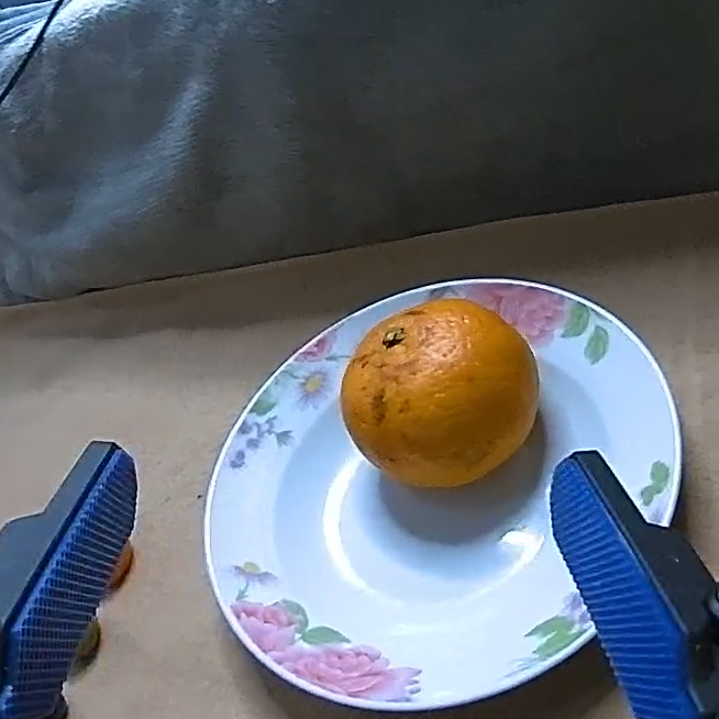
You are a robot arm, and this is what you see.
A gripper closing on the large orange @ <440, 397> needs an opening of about 2.7 inches.
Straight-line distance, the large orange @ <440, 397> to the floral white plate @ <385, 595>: 3.1 inches.
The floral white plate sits 9.0 inches from the camera.
